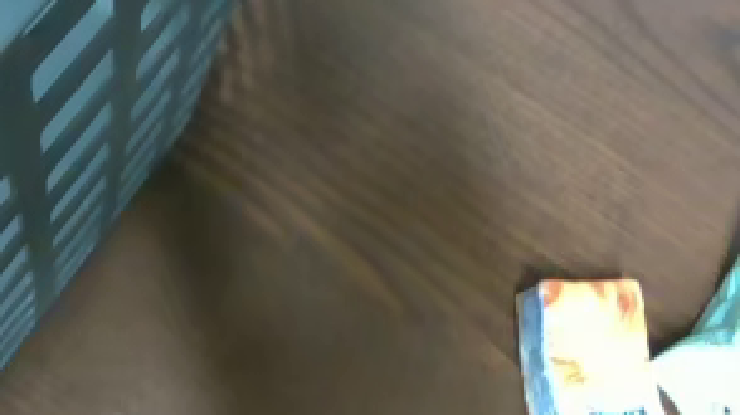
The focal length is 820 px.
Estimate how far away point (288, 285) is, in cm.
37.3
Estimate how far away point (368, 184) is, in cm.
39.6
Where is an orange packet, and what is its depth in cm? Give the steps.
Location: (590, 360)
Edge pixels: (522, 372), (646, 353)
Size in pixels = √((646 - 522)² + (372 - 353)²) = 125 px
Real size ≈ 5.6 cm
Depth = focal length × real size / size in pixels = 820 × 5.6 / 125 = 36.7 cm
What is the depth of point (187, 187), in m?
0.376
